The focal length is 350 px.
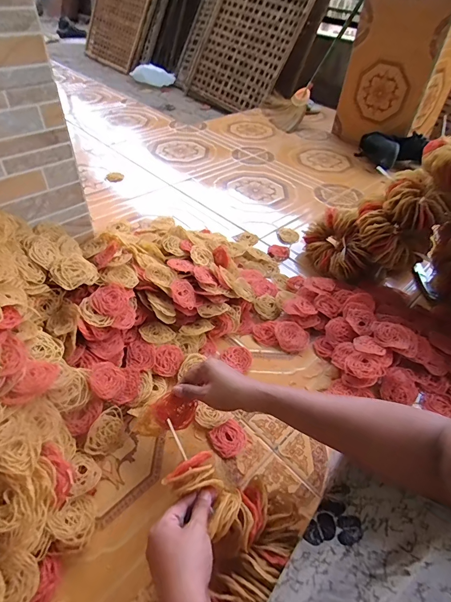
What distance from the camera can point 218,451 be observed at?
0.548 metres

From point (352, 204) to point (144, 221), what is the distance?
0.651 meters

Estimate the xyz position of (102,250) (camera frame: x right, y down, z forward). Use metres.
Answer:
(-0.232, -0.097, 0.669)

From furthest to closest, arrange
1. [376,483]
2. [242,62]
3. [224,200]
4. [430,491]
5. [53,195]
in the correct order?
[242,62] → [224,200] → [53,195] → [376,483] → [430,491]

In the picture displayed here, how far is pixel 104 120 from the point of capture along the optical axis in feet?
5.310

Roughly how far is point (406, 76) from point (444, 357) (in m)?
1.098

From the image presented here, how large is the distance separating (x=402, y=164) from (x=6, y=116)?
4.359ft

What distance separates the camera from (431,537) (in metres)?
0.372

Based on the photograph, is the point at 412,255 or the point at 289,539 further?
the point at 412,255

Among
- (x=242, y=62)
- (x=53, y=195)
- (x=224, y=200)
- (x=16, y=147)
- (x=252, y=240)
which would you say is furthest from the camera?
(x=242, y=62)

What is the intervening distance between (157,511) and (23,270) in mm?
395

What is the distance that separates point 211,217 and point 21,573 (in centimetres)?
85.8

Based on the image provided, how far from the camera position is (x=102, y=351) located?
59.1cm

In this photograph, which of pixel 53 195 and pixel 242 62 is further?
pixel 242 62

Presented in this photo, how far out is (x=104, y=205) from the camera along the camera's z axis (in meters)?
1.017

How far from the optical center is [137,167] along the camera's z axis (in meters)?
1.255

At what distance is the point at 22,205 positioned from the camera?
583mm

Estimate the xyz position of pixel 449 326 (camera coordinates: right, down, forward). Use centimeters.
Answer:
(47.0, 5.2, 72.7)

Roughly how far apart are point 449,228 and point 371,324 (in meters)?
0.280

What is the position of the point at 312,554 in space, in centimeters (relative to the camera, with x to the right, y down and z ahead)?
(9.6, 27.8, 39.5)

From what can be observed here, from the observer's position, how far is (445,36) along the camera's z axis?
1133 mm

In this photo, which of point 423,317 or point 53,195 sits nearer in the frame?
point 53,195

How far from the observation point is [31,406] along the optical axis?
47.4 centimetres
